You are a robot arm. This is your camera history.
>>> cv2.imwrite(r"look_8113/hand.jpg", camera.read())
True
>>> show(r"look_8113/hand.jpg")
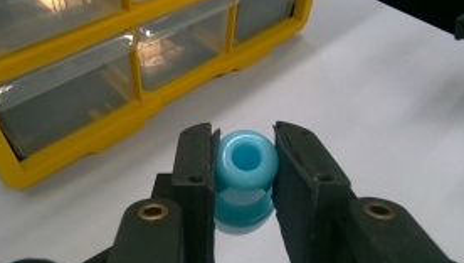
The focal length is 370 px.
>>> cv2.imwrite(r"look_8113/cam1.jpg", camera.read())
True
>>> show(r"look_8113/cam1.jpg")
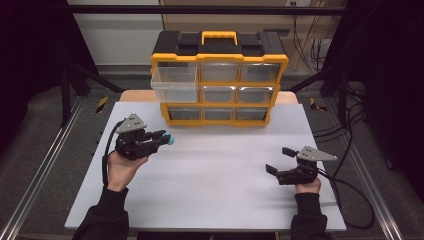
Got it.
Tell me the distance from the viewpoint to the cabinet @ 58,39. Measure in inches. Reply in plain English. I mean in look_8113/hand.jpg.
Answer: The estimated depth of the cabinet @ 58,39 from the camera is 9.6 inches.
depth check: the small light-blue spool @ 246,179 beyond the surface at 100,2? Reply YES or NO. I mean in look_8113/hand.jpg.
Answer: NO
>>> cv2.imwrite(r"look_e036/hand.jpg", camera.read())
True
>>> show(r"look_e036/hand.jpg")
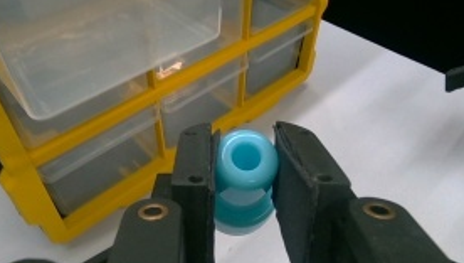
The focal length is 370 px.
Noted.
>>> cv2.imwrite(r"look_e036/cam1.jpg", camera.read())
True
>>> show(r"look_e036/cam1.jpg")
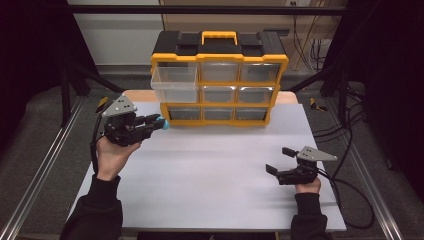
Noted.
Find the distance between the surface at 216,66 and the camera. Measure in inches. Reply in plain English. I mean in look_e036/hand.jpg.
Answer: The camera depth at the surface at 216,66 is 14.5 inches.
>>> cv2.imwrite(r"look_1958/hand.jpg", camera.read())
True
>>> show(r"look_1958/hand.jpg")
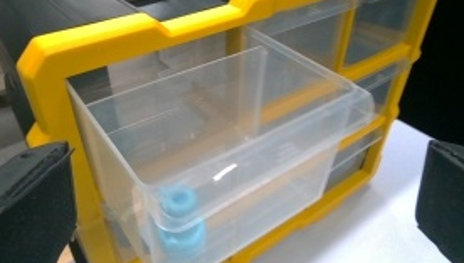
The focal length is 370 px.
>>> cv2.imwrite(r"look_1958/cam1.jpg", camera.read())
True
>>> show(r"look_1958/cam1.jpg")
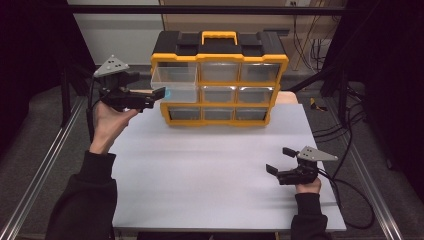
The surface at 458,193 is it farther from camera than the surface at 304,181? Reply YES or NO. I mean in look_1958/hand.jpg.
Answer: NO
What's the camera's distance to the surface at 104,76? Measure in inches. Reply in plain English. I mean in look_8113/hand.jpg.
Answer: The camera sees the surface at 104,76 at a depth of 11.8 inches.
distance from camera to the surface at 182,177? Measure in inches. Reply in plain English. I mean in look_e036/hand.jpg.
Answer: The distance between the lens and the surface at 182,177 is 3.1 inches.
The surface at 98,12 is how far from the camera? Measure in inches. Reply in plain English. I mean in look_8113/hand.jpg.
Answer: The camera sees the surface at 98,12 at a depth of 10.3 inches.
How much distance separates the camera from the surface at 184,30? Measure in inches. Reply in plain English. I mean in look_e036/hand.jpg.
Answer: The surface at 184,30 appears at a camera distance of 7.4 inches.
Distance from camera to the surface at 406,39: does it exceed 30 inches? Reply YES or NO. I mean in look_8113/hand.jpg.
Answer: NO
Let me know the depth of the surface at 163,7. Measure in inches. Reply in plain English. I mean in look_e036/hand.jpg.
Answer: The surface at 163,7 sits 6.7 inches from the camera.
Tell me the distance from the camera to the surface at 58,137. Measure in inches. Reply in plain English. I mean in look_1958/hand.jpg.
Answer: The range from the camera to the surface at 58,137 is 7.2 inches.
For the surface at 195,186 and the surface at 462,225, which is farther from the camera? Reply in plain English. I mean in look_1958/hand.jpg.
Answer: Ranking the surface at 195,186 and the surface at 462,225 by depth, the farther comes out as the surface at 195,186.
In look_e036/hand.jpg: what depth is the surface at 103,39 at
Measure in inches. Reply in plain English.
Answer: The depth of the surface at 103,39 is 6.2 inches.
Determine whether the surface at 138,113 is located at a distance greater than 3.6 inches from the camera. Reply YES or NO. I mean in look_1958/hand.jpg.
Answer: YES
